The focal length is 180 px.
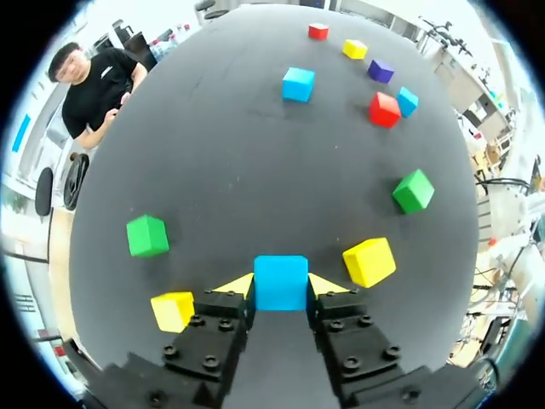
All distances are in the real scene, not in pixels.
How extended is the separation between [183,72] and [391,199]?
0.373 meters

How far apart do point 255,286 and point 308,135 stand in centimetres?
15.2

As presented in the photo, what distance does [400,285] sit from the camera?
141 mm

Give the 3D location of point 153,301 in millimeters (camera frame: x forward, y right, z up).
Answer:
(109, -108, -79)

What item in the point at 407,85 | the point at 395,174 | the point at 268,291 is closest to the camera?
the point at 268,291

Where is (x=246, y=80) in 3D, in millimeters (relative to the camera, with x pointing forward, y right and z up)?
(199, -47, 176)

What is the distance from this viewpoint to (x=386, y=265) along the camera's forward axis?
0.119 meters

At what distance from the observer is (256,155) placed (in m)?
0.171

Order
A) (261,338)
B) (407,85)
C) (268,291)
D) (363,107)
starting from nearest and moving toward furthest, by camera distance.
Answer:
(268,291) < (261,338) < (363,107) < (407,85)

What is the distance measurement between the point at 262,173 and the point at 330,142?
0.259 feet

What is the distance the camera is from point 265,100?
18.9 cm

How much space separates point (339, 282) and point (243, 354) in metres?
0.116

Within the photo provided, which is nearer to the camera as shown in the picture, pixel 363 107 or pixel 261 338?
pixel 261 338

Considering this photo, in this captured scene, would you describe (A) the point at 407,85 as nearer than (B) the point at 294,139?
No

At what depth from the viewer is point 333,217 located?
157 millimetres

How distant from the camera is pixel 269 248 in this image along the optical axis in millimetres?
151

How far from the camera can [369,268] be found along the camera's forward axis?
119 mm

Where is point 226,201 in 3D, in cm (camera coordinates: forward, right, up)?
(16.0, -5.0, 0.6)

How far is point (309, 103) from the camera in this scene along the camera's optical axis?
188 millimetres

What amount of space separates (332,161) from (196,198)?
0.139 metres

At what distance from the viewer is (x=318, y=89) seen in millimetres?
195

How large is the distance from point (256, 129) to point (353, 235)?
14.6 centimetres

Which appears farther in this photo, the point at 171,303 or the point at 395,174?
the point at 395,174
